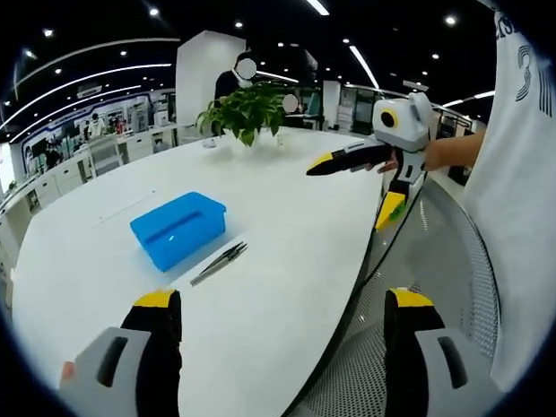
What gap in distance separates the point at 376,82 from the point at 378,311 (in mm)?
6286

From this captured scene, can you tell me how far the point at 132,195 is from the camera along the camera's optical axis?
1.589 ft

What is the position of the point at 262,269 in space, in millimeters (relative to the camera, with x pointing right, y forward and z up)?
(-25, 284, -95)

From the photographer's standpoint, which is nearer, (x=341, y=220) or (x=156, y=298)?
(x=156, y=298)

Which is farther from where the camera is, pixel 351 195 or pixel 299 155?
pixel 299 155

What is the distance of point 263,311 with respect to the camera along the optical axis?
8.64 inches

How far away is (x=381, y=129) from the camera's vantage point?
22.1 cm

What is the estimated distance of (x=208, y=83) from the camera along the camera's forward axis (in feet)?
8.52

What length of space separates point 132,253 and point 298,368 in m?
0.34

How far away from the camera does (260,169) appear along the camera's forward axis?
67.5 centimetres

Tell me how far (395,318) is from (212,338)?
0.20 metres

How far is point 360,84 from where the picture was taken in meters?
4.47

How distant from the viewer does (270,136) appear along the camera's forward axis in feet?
4.28

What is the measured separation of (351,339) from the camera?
0.611ft

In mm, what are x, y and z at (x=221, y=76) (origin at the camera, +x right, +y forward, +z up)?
(-520, 1353, 1192)

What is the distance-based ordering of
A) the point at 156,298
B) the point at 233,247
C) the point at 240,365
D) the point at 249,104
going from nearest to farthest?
1. the point at 156,298
2. the point at 240,365
3. the point at 233,247
4. the point at 249,104

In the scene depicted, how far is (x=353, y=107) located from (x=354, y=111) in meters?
0.15

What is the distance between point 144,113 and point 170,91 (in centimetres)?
182.1

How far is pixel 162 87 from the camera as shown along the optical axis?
3.46 meters

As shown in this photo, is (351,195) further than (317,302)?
Yes

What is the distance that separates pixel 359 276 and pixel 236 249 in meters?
0.21

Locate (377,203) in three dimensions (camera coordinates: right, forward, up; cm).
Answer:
(28.1, 48.5, 1.5)

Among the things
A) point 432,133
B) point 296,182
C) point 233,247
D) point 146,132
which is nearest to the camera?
point 432,133
